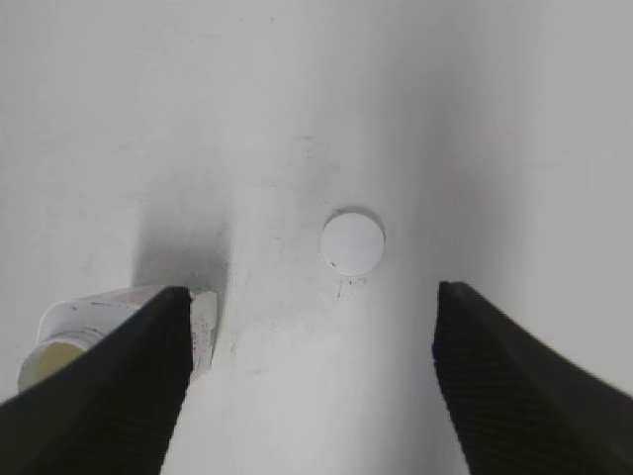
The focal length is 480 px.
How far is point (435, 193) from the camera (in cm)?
29.5
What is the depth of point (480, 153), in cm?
29.3
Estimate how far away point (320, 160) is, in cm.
30.1
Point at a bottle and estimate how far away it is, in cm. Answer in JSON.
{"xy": [74, 332], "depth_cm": 20.3}
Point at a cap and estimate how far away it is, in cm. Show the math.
Location: (353, 242)
Edges: (353, 207), (353, 277)
Span in the image = 277 - 207 = 70 px
True span ≈ 4.3 cm
Depth = focal length * true span / span in the image = 480 * 4.3 / 70 = 29.5 cm
